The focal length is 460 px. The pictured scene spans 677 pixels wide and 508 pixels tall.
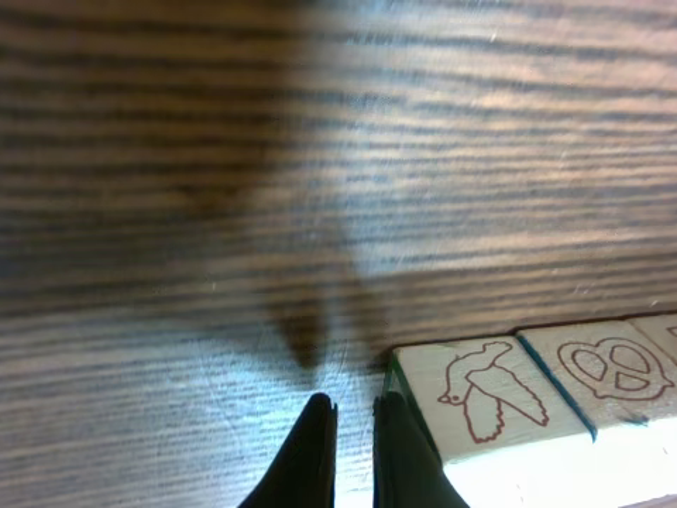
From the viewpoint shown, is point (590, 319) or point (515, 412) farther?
point (590, 319)

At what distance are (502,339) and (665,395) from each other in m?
0.03

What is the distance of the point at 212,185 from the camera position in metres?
0.07

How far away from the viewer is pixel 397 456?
0.221 feet

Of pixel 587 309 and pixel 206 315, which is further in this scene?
pixel 587 309

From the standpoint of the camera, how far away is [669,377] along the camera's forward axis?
0.09m

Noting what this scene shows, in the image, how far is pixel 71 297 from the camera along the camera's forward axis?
0.257 ft

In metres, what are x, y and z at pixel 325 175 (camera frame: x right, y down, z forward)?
(-0.002, -0.013, 0.076)

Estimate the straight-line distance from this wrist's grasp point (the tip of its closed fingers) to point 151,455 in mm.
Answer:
45

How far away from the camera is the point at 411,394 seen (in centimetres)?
8.9

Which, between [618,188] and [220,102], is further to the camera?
[618,188]

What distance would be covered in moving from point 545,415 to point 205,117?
7.7 cm

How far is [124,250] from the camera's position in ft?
0.25

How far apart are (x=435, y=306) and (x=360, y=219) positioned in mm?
28

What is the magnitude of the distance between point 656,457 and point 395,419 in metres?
0.05

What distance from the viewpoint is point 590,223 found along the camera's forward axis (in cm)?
9.3

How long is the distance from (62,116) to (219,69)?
2.2 centimetres

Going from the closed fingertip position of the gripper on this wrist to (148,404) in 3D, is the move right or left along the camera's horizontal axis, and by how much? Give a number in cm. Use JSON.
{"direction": "left", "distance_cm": 4.0}

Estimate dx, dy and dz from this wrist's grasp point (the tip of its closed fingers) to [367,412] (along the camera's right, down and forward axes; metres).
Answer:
(0.006, 0.004, 0.015)

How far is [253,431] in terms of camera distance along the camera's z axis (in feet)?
0.34

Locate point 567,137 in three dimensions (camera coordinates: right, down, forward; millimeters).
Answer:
(41, -21, 81)

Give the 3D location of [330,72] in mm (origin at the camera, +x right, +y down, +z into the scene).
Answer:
(-1, -27, 68)

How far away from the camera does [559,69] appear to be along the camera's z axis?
7.4 cm

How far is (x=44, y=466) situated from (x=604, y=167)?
13.0cm
